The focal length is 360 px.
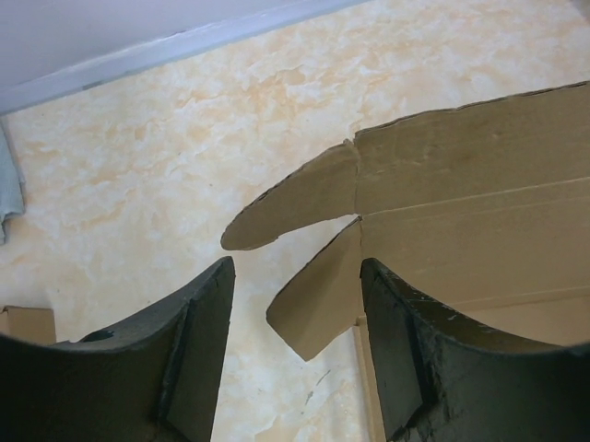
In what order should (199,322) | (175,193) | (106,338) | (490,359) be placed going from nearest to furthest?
(490,359), (106,338), (199,322), (175,193)

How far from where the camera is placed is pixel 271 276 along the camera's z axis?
1.242 ft

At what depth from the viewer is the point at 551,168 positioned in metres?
0.15

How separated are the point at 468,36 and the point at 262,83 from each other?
0.27 metres

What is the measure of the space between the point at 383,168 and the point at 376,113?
30.8 centimetres

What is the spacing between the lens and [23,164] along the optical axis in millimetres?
437

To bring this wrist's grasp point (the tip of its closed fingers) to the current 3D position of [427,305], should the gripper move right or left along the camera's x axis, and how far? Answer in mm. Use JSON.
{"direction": "right", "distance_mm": 33}

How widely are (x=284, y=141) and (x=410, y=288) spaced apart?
33.8 centimetres

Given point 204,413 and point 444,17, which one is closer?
point 204,413

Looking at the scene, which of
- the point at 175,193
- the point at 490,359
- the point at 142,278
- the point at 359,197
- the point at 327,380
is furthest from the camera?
the point at 175,193

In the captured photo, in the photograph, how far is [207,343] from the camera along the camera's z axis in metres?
0.11

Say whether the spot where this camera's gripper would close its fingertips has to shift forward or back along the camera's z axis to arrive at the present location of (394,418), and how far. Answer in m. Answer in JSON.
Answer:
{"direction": "back", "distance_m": 0.048}

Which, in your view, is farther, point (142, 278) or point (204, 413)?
point (142, 278)

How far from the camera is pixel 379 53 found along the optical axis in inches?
17.71

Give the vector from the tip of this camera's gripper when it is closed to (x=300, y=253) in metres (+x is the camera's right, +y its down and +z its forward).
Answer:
(-0.001, 0.015, 0.234)

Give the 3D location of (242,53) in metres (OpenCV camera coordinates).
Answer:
(-0.074, -0.217, 0.463)

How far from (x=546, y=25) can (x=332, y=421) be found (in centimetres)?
52.7

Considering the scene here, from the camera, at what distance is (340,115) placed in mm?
428

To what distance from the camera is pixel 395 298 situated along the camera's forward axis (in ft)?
0.33

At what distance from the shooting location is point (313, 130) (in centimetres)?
42.4

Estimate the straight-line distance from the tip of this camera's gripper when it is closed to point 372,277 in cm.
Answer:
3.2

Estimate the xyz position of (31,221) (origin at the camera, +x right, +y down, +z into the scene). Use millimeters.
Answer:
(-312, 0, 415)

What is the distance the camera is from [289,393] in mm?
345

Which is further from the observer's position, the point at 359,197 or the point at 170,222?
the point at 170,222

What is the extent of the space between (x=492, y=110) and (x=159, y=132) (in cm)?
40.2

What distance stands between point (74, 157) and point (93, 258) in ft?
0.44

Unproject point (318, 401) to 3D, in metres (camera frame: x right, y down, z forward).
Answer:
(0.018, 0.171, 0.341)
